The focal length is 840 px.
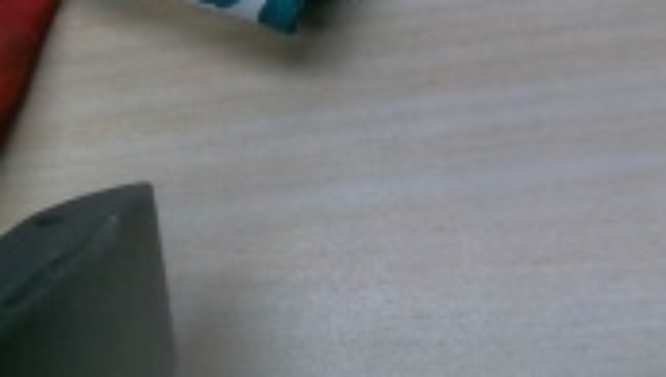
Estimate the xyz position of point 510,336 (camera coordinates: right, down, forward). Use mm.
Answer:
(21, 17, 95)

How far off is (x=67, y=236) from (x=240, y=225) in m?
0.032

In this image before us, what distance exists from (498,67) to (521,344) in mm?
38

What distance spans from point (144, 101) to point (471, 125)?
0.144 feet

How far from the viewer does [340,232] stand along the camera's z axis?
0.105 meters

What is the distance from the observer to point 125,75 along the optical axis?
0.398ft

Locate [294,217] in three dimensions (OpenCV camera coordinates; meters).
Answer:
(-0.004, 0.004, 0.107)

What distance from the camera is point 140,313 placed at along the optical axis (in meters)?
0.084

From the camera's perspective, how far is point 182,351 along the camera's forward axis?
0.102 m

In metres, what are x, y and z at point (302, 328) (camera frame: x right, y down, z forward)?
(-0.003, 0.016, 0.101)

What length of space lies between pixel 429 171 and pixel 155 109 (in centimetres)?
3.8

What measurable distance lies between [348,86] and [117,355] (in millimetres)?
49

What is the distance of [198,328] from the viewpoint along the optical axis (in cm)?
10.3

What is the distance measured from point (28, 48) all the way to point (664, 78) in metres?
0.086

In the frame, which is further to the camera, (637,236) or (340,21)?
(340,21)

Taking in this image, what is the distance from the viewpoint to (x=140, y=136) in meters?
0.116

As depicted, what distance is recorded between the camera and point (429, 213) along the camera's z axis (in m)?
0.104

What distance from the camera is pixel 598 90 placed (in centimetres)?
10.7

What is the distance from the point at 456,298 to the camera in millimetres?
99

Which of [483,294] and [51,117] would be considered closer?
[483,294]
